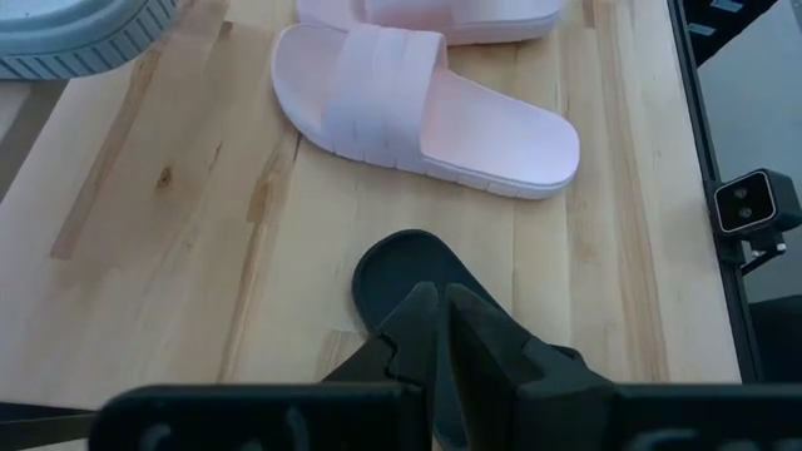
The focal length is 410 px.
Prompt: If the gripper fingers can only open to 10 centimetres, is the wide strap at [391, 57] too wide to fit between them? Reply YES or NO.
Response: NO

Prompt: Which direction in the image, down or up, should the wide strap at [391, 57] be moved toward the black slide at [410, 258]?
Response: down

